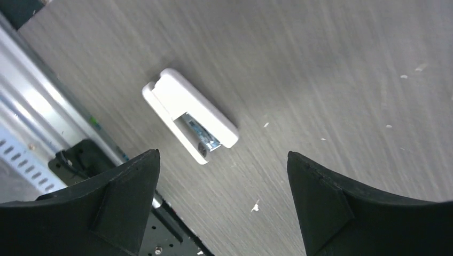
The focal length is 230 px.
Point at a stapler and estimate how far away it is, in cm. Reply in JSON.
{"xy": [200, 126], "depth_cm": 25.7}
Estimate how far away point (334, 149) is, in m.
0.277
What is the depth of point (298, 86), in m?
0.250
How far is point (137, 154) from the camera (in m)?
0.286
